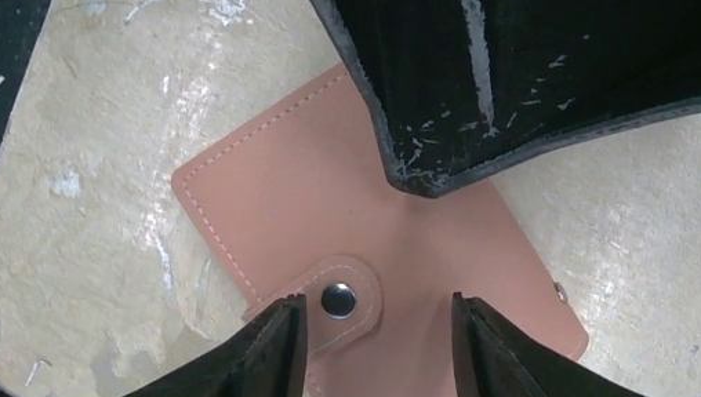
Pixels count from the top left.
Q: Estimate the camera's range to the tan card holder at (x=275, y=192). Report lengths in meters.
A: Around 0.171 meters.
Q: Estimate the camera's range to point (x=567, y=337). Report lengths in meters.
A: Around 0.174 meters.
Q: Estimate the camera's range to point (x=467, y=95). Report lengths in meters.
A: Around 0.105 meters.
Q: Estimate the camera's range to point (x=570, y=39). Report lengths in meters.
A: Around 0.086 meters.
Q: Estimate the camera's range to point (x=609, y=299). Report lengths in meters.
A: Around 0.182 meters.
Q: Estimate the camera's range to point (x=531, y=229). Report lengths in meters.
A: Around 0.181 meters.
